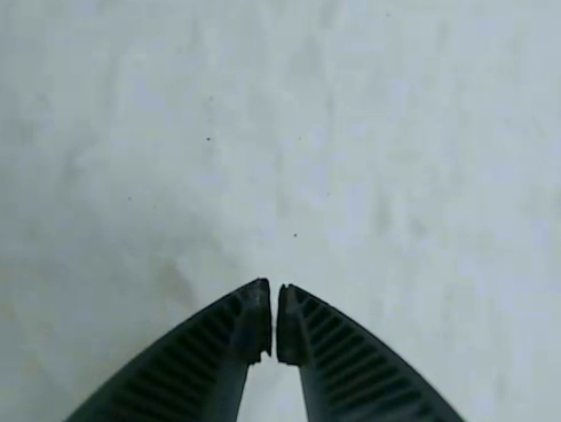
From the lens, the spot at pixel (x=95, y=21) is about seven inches away.
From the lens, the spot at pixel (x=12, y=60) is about six inches away.
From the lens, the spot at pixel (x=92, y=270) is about six inches away.
